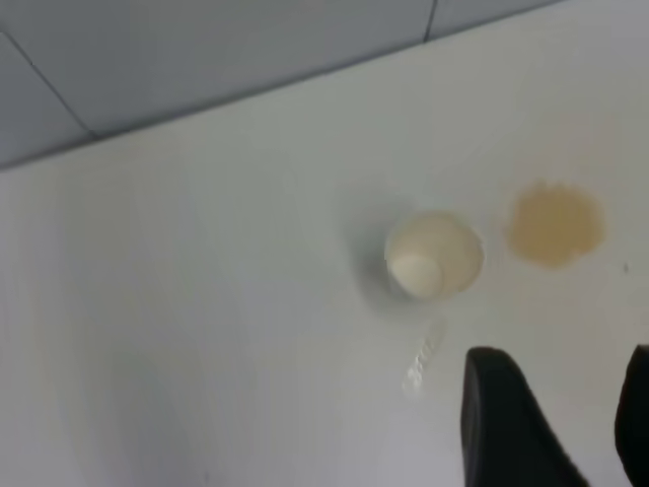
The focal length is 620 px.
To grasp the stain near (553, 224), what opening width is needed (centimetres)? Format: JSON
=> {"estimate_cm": 9.9}
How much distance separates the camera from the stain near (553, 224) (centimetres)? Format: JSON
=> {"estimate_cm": 68.3}
